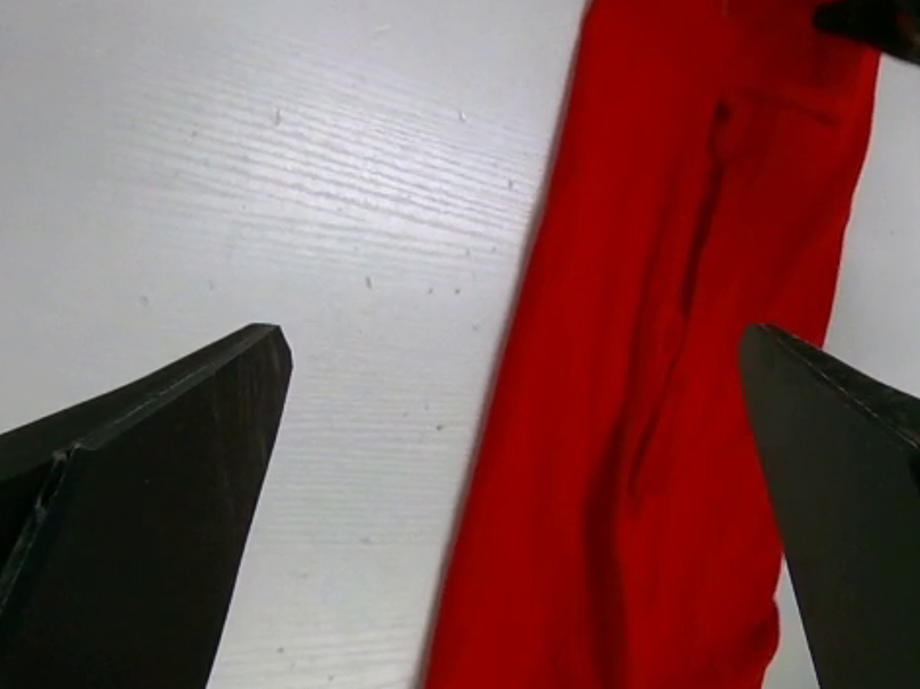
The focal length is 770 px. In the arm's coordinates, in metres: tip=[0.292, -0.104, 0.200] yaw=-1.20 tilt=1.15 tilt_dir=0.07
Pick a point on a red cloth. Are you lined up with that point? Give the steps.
Red cloth: at (609, 586)
Spot straight below the gripper: (268, 363)
Gap right in the image ≈ 0.173 m
Gap up in the image ≈ -0.109 m
Image right, in the arm's axes = (cos(yaw), sin(yaw)) = (cos(-1.20), sin(-1.20)) = (0.362, -0.932)
Image up, in the arm's axes = (-sin(yaw), cos(yaw)) = (0.932, 0.362)
Move = gap right × image right + gap up × image up = 0.173 × (0.362, -0.932) + (-0.109) × (0.932, 0.362) = (-0.039, -0.201) m
Goal = tip + move = (0.292, -0.104) + (-0.039, -0.201) = (0.253, -0.305) m
Length of the move = √((-0.039)² + (-0.201)²) = 0.205 m
Lined up (within 0.02 m)? 0.205 ≥ 0.02, so no
